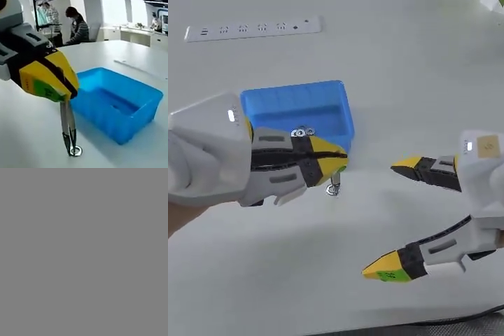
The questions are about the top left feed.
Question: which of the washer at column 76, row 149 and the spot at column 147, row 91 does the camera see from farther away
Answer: My answer is the spot at column 147, row 91.

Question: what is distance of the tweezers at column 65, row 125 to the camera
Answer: Roughly 14.4 cm from the viewpoint.

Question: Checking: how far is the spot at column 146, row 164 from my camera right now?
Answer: 16.1 cm from the camera.

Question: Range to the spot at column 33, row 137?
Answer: Its depth is about 20.5 cm.

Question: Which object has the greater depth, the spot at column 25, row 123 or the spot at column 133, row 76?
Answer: Looks like the spot at column 133, row 76.

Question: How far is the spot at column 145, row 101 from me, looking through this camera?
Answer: About 26.5 cm from the camera.

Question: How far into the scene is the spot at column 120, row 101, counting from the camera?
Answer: About 30.2 cm.

